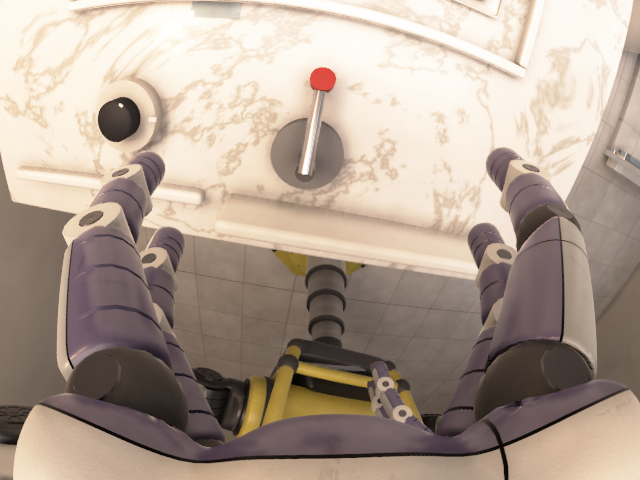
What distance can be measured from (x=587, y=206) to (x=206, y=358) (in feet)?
9.744

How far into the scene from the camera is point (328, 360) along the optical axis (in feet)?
2.666

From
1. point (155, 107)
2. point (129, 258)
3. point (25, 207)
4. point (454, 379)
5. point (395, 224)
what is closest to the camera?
point (129, 258)

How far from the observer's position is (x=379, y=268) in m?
1.741

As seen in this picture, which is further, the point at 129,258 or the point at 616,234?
the point at 616,234

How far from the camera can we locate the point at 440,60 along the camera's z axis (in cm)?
38.3

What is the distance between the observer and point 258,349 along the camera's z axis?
2.199 m

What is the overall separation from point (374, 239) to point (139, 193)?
15.10 inches

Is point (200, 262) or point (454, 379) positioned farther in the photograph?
point (454, 379)

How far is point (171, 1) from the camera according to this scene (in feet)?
1.075

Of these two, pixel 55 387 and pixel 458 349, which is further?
pixel 458 349

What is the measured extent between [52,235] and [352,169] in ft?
4.339

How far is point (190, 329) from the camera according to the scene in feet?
6.867

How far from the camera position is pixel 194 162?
0.479 meters

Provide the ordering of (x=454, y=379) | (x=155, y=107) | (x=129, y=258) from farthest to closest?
(x=454, y=379)
(x=155, y=107)
(x=129, y=258)

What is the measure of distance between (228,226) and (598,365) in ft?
11.042

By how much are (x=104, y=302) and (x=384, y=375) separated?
44.1 centimetres

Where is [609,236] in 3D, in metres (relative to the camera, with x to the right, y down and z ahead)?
(2.096, -0.025, 1.597)

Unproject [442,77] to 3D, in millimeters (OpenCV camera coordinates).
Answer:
(181, -240, 398)

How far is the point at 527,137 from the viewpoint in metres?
0.440

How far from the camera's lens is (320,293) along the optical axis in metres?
1.143

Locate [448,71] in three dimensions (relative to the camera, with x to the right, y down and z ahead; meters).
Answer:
(0.189, -0.248, 0.392)

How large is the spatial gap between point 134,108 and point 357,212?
401 millimetres
